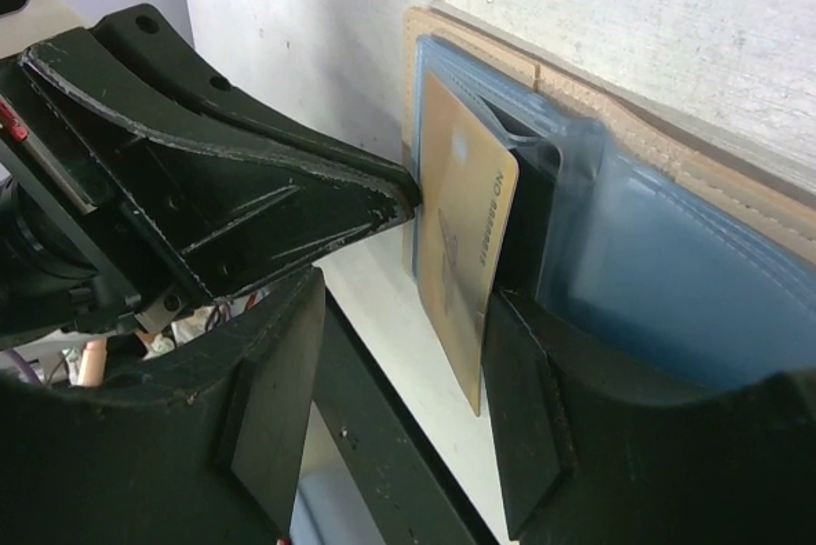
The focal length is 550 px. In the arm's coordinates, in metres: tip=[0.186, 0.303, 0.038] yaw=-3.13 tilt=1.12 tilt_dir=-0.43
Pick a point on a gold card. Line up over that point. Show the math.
Gold card: pixel (466, 169)
Spot straight below the gripper: (448, 265)
Gap right in the image ≈ 0.007 m
Gap up in the image ≈ 0.033 m
Image right, in the arm's axes = (cos(yaw), sin(yaw)) = (cos(-3.13), sin(-3.13)) = (-1.000, -0.012)
Image up, in the arm's axes = (-sin(yaw), cos(yaw)) = (0.012, -1.000)
Move = gap right * image right + gap up * image up = 0.007 * (-1.000, -0.012) + 0.033 * (0.012, -1.000) = (-0.007, -0.033) m
Goal = tip + move = (0.186, 0.303) + (-0.007, -0.033) = (0.179, 0.270) m
Length of the move = sqrt((-0.007)^2 + (-0.033)^2) = 0.034 m
Lined up already (within 0.02 m)? 0.034 >= 0.02, so no
